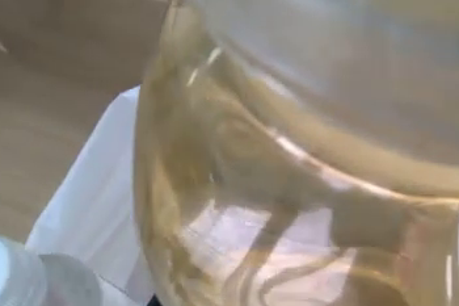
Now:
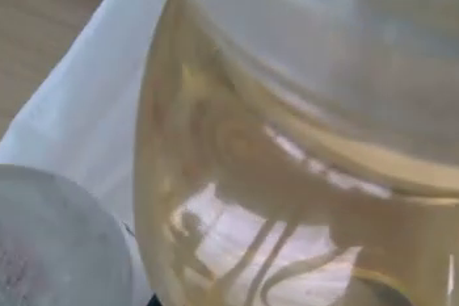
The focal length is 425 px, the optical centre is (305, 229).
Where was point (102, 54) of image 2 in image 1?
[83, 180]
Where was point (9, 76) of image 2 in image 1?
[15, 178]
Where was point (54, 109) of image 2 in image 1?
[58, 215]
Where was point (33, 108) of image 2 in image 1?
[46, 216]
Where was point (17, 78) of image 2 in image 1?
[21, 179]
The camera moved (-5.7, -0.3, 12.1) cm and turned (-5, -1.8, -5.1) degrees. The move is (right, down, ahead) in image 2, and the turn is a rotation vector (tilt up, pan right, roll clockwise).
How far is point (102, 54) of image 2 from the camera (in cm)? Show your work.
In image 1: (83, 180)
Lens distortion: small
Corrected for the turn = (83, 180) rotated by (5, 1.8, 5.1) degrees = (103, 124)
Parallax in y = 124 − 54 = 70 px
Pixels from centre = 124 − 229 = -105 px
Depth = (focal length × move down − pixels from centre × move ahead) / parallax = (425 × (-0.3) − (-105) × 12.1) / 70 = (-127.5 − (-1270.5)) / 70 = 1143 / 70 = 16.3 cm
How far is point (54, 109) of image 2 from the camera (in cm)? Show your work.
In image 1: (58, 215)
Lens distortion: small
Corrected for the turn = (58, 215) rotated by (5, 1.8, 5.1) degrees = (77, 157)
Parallax in y = 157 − 109 = 48 px
Pixels from centre = 157 − 229 = -72 px
Depth = (focal length × move down − pixels from centre × move ahead) / parallax = (425 × (-0.3) − (-72) × 12.1) / 48 = (-127.5 − (-871.2)) / 48 = 743.7 / 48 = 15.5 cm
